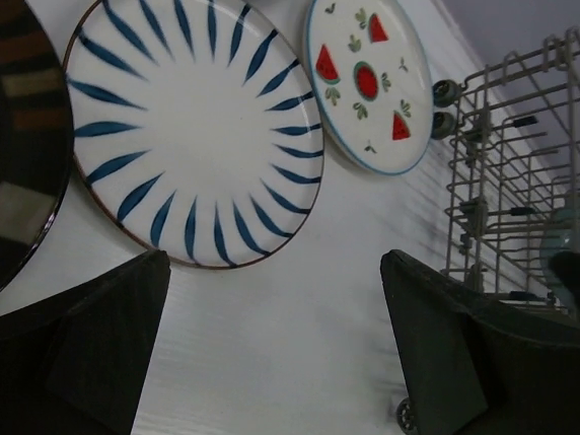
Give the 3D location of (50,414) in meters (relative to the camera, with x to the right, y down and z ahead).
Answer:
(-0.048, 0.040, 0.079)

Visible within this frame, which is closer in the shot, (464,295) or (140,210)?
(464,295)

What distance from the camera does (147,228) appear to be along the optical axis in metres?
0.245

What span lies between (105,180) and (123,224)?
0.027m

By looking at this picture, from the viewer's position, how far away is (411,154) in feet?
1.435

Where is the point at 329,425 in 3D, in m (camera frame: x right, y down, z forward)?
(0.034, 0.179, 0.340)

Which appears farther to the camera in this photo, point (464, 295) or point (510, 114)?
point (510, 114)

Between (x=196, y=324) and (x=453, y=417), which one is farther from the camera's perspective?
(x=196, y=324)

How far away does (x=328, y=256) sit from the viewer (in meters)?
0.356

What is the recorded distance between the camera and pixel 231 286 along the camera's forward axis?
288mm

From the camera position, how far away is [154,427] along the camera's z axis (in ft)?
0.800

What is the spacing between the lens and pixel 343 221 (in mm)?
373

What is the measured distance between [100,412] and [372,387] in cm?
33.0

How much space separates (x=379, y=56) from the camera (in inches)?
16.76

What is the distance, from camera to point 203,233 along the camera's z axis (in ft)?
0.888

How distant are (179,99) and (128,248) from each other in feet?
0.346

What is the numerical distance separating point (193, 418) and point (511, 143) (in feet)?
2.130
